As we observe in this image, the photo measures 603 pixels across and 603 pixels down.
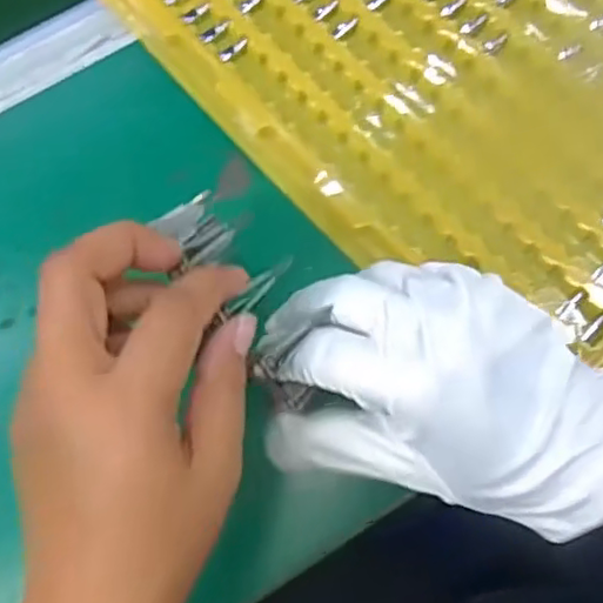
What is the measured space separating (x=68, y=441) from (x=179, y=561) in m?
0.055

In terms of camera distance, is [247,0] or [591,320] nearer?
[591,320]

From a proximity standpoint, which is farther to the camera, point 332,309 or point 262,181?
point 262,181

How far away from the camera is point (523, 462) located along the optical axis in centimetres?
27.6

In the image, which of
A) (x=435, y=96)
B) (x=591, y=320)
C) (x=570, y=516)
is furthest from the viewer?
(x=435, y=96)

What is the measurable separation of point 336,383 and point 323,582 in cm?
20.5

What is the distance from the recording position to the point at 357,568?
1.454ft

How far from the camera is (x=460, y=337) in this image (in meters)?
0.279

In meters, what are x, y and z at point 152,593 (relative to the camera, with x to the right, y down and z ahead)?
(-0.047, 0.094, 0.248)

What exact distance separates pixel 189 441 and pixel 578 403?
14.8 centimetres

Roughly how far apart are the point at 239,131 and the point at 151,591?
0.247m

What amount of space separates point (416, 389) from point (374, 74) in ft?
0.694

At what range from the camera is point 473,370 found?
0.273 m

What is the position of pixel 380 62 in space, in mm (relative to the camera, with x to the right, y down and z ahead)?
(45, -136, 413)

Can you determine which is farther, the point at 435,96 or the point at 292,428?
the point at 435,96

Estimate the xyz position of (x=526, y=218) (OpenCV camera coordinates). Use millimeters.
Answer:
(121, -45, 387)

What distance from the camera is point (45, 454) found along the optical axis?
0.247 meters

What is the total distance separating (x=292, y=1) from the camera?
42.4 cm

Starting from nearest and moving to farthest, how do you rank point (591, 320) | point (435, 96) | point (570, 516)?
point (570, 516) → point (591, 320) → point (435, 96)

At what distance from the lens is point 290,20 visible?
42.1cm

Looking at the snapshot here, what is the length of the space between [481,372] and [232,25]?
261 millimetres

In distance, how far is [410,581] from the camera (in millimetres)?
457

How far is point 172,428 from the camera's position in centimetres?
24.7
